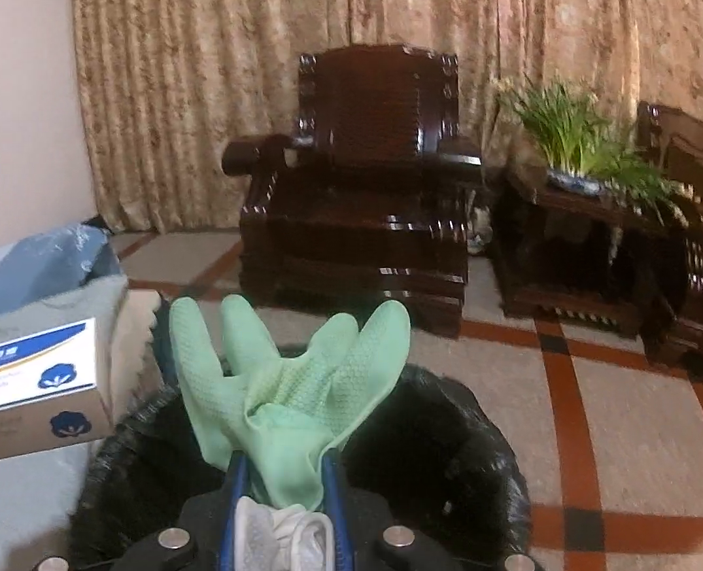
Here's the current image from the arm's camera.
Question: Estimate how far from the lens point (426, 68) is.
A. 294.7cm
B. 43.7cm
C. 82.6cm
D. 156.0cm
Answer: D. 156.0cm

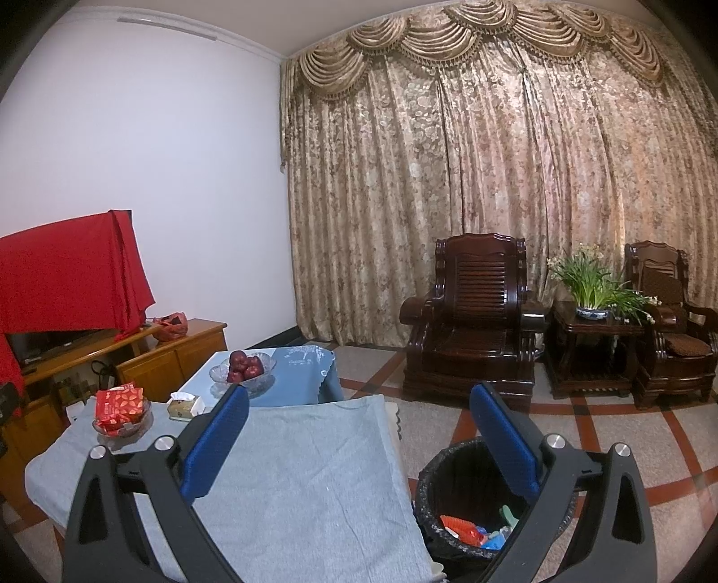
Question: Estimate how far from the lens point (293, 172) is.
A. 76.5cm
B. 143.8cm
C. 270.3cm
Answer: C. 270.3cm

